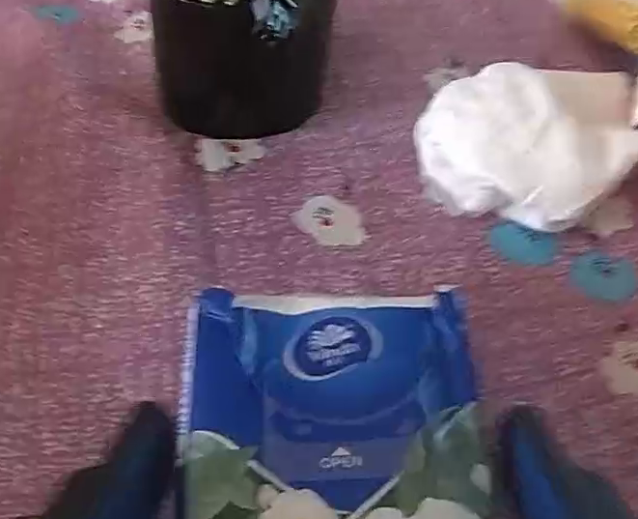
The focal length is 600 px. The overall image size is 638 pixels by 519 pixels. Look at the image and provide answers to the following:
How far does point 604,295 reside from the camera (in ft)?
0.502

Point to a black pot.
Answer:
(244, 34)

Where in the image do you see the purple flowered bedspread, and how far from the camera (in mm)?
(3,237), 149 mm

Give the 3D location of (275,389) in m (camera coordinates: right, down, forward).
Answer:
(-0.008, 0.024, 0.108)

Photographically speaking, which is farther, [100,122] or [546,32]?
[546,32]

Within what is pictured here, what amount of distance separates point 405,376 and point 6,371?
0.304 ft

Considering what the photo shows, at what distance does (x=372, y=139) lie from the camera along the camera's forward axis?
181mm

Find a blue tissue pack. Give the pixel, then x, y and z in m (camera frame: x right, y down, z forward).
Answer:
(331,478), at (0.002, 0.038, 0.098)

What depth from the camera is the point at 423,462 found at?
0.329 feet

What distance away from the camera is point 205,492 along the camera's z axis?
9.5cm

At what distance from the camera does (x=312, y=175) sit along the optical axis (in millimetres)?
170

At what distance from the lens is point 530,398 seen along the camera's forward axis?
0.133 m

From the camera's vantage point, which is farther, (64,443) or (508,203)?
(508,203)

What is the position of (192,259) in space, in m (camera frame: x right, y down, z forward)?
(-0.032, 0.000, 0.149)

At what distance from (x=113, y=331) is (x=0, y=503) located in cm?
4.9

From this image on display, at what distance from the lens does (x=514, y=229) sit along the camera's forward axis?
0.164m

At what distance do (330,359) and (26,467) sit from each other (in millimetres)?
72

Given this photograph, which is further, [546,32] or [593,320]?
[546,32]

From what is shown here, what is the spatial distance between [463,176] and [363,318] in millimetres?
62

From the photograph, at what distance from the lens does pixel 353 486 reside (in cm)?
9.7
